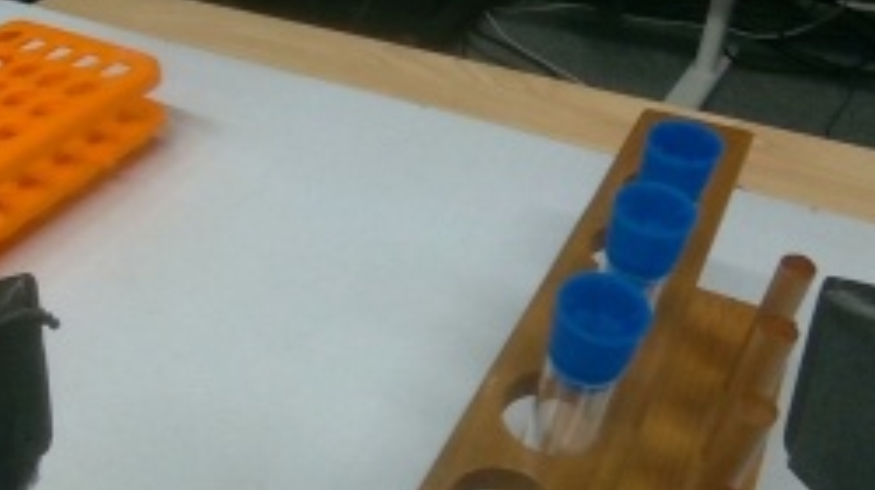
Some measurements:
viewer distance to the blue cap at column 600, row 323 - 0.14 m
